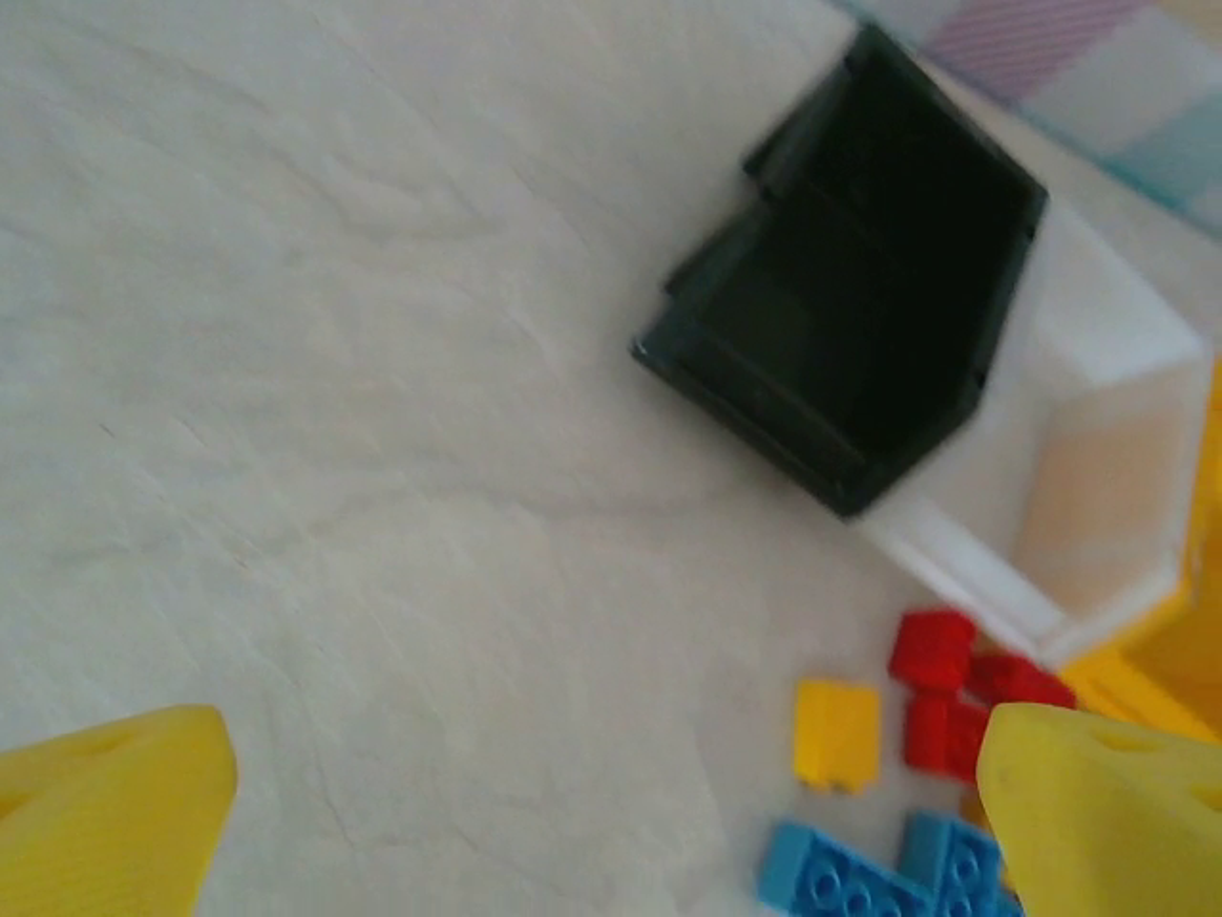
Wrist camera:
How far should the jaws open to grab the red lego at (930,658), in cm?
3.1 cm.
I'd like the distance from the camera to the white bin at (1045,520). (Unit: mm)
378 mm.
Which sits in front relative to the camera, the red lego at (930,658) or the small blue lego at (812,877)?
The small blue lego.
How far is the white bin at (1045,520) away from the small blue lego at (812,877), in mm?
219 mm.
